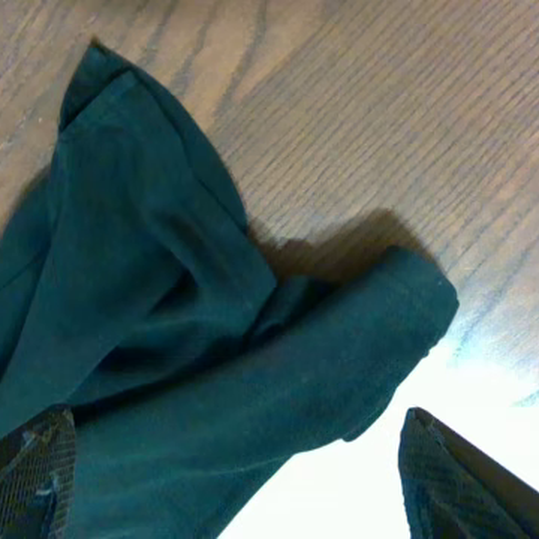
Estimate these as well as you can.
How deep is the dark fabric at pixel (125,315) relative to the fingertips, in the gripper's pointing direction? [inches]
=> 5.1 inches.
The gripper needs to line up with the dark fabric at pixel (125,315); what side-to-side move does that take? [inches]
=> 2.2 inches to the left.
